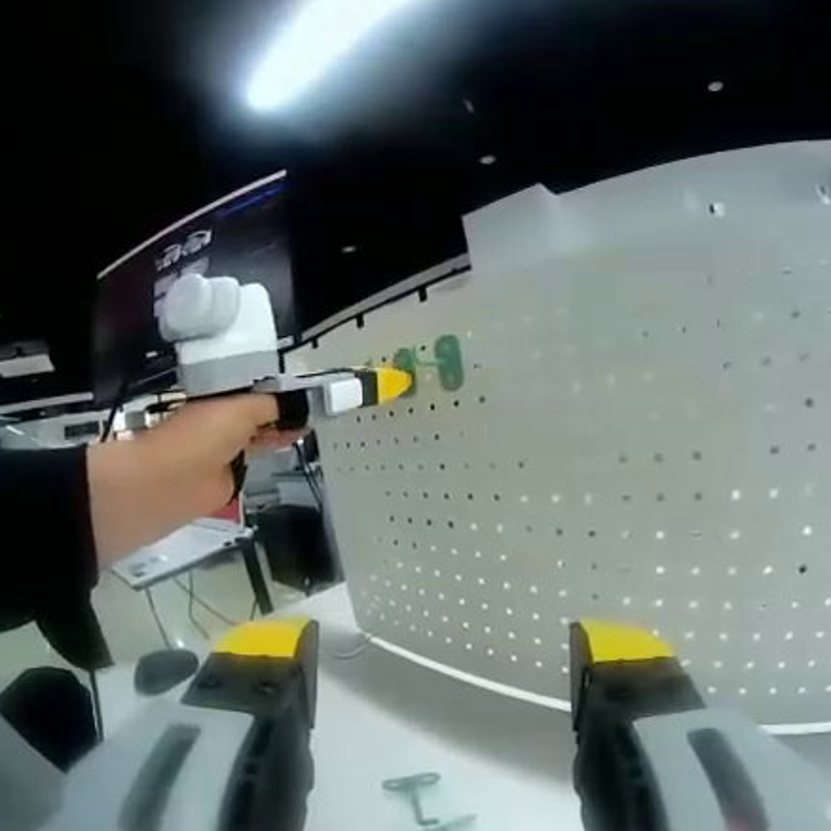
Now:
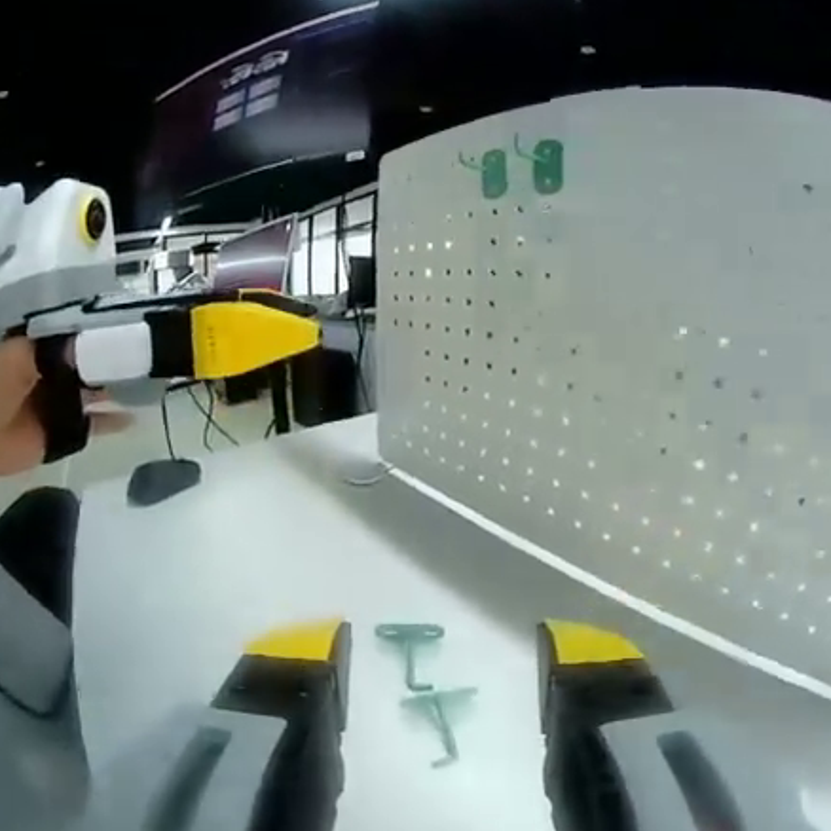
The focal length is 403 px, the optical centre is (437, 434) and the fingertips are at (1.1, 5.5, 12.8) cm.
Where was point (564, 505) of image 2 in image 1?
[547, 634]
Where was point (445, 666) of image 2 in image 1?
[448, 802]
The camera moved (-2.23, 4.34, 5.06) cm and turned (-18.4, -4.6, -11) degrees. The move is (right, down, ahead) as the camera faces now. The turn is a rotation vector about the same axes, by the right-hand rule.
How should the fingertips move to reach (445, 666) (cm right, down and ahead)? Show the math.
Same point in image 1: (448, 802)
Lens distortion: too large to triangulate
Depth by eye ≈ 22.3 cm
Right of the camera ≈ 0.5 cm
Down from the camera ≈ 14.5 cm
From the fingertips = (right, down, depth) − fingertips = (0.5, 14.5, 22.3) − (1.1, 5.5, 12.8) = (-0.6, 9.0, 9.5) cm
Between the fingers? no
